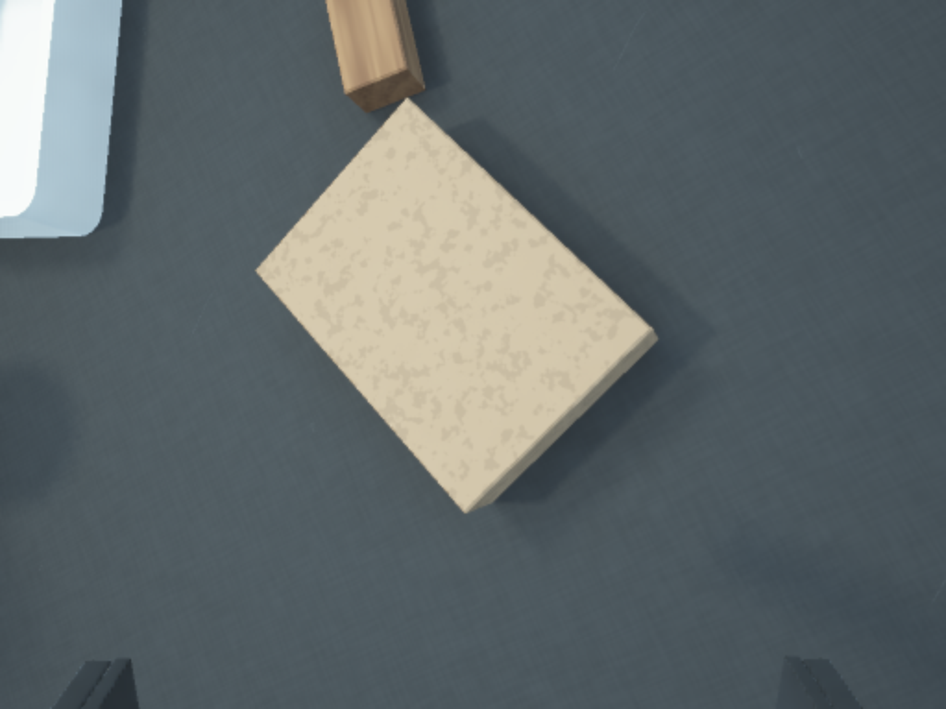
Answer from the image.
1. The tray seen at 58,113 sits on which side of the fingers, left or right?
left
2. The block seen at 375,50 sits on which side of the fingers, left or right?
left
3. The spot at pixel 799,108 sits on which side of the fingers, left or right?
right
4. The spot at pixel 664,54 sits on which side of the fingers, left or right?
right
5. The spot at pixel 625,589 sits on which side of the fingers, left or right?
right
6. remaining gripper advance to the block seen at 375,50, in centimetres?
17.1 centimetres
